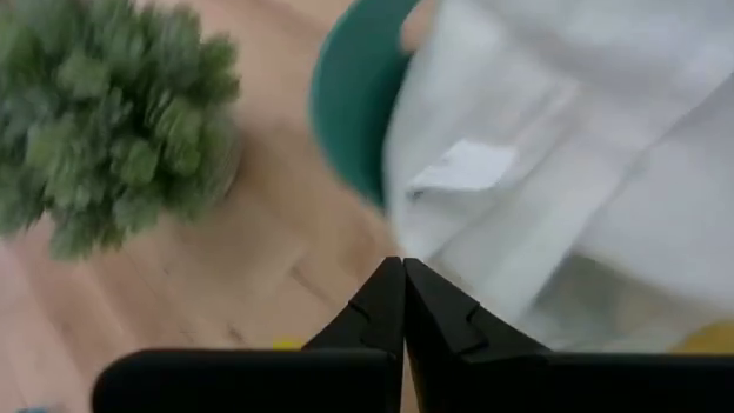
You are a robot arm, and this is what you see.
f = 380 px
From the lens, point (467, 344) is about 2.4 inches away.
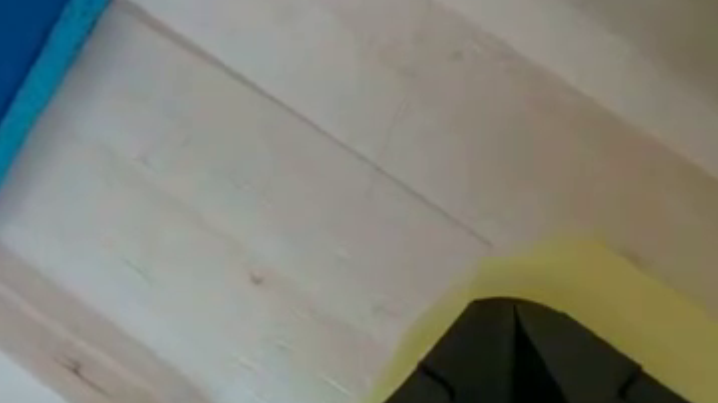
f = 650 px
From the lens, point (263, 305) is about 7.8 inches away.
